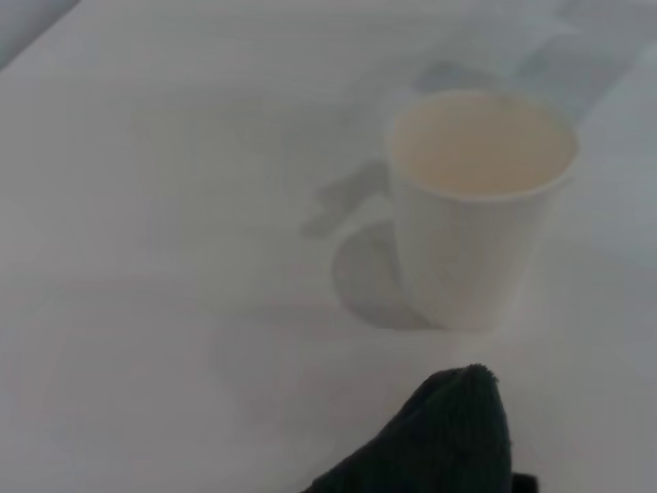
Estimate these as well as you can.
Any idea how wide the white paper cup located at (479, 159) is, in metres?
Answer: 0.062
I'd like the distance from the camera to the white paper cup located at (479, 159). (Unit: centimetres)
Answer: 26.6
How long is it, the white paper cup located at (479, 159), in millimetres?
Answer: 96
